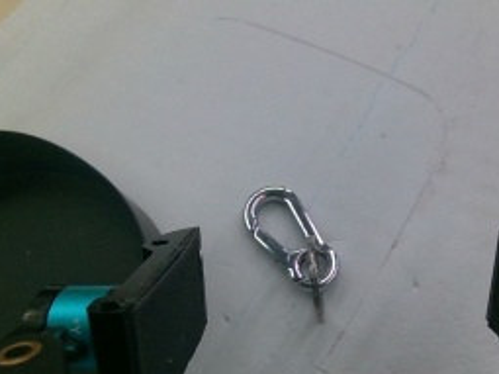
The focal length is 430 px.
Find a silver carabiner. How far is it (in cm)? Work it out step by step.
Pixel: (292, 259)
Edge pixels: (270, 254), (312, 224)
Size in pixels = √((312 - 270)² + (254 - 224)²) = 52 px
True size ≈ 2.0 cm
Distance from the camera = focal length × true size / size in pixels = 430 × 2.0 / 52 = 16.5 cm
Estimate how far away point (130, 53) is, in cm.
21.1
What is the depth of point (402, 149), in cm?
17.8
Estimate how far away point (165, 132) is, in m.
0.19
